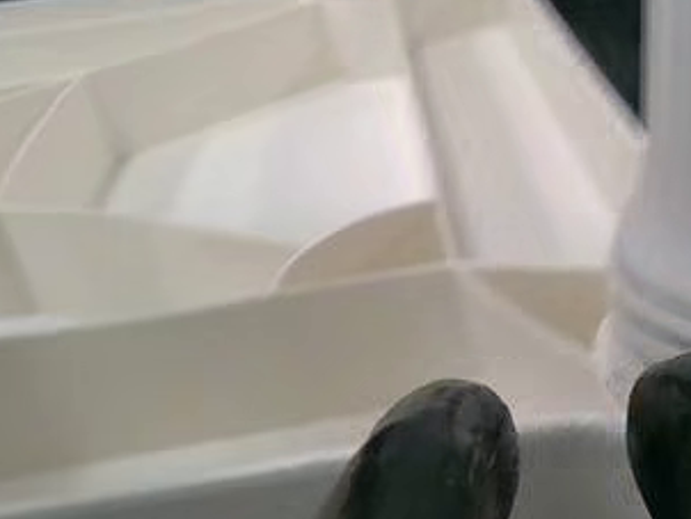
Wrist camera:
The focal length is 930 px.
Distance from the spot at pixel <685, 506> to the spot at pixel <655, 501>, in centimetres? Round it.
They're about 1 cm apart.

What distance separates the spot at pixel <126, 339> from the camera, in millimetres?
About 146 mm from the camera.

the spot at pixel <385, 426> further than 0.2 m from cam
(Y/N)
N.

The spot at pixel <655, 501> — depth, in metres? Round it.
It's 0.09 m away.

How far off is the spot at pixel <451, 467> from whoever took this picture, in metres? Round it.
0.07 m, roughly.

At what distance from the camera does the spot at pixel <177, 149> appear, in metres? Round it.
I'd say 0.32 m.

